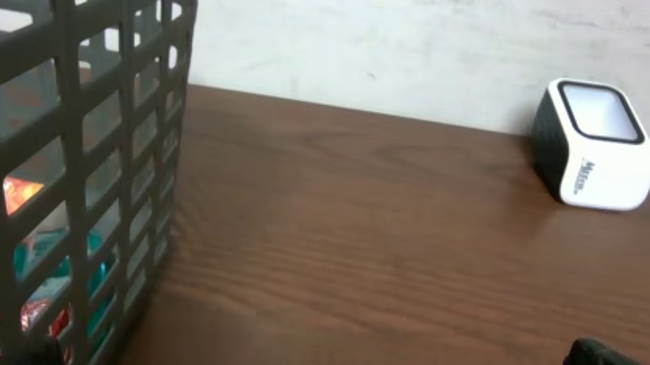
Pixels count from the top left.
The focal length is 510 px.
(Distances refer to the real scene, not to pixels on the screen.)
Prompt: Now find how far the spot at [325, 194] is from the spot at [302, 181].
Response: 26 millimeters

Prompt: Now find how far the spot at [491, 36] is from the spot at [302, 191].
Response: 287 millimeters

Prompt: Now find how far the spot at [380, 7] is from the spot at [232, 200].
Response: 281 millimeters

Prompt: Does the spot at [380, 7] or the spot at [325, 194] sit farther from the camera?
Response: the spot at [380, 7]

